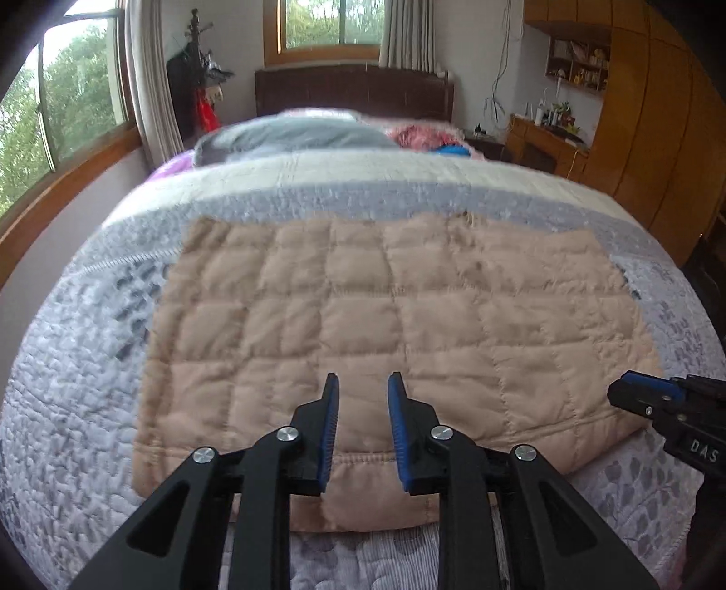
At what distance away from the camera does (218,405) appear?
14.0cm

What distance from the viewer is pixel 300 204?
1.235ft

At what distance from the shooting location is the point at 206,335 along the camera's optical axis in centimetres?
16.9

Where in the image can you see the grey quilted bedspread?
[68,409]

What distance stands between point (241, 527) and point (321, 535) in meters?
0.129

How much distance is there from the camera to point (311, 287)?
0.660 feet

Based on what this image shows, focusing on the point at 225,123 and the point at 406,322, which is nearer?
the point at 406,322

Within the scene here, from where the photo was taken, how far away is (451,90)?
1826mm

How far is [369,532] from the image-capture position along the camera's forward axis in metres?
0.131

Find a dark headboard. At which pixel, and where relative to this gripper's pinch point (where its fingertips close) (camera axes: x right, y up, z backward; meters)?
[354, 91], offset (-0.073, 1.912, -1.730)

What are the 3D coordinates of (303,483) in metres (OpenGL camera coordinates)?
(-0.016, -0.046, -0.062)

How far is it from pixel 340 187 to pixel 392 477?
0.404 metres

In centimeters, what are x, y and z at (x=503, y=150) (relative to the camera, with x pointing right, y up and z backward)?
(136.1, 153.6, -212.9)

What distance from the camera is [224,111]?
1816 millimetres

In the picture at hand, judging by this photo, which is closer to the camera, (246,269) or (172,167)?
(246,269)

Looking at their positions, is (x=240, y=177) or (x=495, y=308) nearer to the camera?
(x=495, y=308)

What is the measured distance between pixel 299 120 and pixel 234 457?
987 millimetres

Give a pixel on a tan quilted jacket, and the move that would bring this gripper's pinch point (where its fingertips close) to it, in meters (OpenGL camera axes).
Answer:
[385,327], offset (0.015, 0.023, -0.049)

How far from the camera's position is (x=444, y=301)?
19.5cm

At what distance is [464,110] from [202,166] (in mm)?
2444
